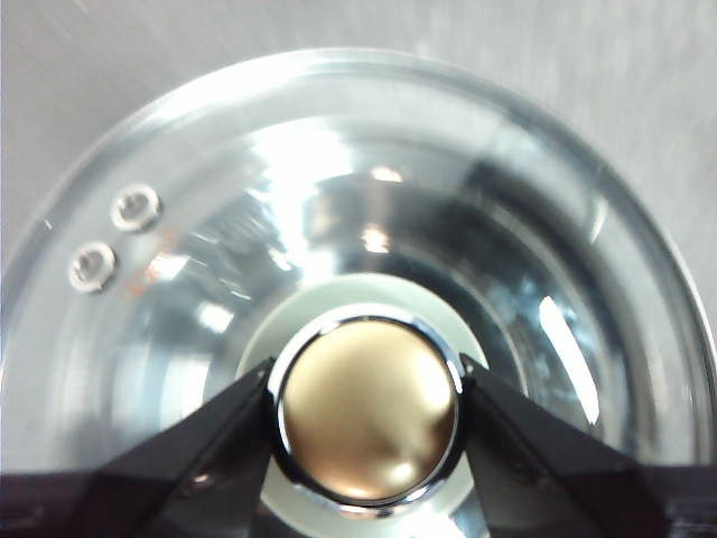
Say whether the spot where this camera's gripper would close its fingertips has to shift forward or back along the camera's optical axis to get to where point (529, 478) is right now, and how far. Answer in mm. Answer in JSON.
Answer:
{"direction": "back", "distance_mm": 18}

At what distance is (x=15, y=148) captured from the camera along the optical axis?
0.385 metres

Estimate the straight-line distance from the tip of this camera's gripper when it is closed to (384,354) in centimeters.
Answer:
0.7

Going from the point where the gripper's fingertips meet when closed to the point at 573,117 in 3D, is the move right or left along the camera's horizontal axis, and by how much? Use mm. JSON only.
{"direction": "right", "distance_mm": 167}

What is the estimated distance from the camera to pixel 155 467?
93 mm

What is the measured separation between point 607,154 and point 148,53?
0.378 metres

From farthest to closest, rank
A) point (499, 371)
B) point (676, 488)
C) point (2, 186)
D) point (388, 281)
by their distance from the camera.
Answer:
point (2, 186), point (499, 371), point (388, 281), point (676, 488)

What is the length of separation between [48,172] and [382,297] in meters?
0.319

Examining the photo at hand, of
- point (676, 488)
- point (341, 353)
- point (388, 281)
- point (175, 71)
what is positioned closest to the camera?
point (676, 488)

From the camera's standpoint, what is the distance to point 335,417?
12.9 cm

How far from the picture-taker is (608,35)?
0.440 meters

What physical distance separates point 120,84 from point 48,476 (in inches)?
16.03

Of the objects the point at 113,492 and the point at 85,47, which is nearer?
the point at 113,492

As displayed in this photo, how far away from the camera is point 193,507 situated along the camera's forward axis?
4.02 inches

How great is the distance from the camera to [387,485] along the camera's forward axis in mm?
124

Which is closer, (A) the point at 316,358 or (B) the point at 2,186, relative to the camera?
(A) the point at 316,358

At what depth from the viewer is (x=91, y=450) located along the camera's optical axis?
0.085 m

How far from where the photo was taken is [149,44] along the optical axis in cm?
41.9

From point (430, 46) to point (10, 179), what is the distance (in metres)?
0.344

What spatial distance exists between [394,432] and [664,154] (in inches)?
15.12

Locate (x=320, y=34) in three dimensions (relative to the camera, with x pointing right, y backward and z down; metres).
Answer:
(-0.039, -0.432, -0.199)

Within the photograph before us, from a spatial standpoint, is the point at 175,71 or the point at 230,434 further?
the point at 175,71

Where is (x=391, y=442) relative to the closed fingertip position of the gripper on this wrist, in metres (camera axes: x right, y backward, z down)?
(0.006, 0.006, 0.016)

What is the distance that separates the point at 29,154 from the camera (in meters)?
0.385

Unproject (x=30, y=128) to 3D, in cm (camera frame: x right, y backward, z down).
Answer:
(-25.8, -39.2, -10.9)

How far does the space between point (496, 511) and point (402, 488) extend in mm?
26

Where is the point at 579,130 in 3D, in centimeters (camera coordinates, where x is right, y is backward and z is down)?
(17.1, -41.0, -11.2)
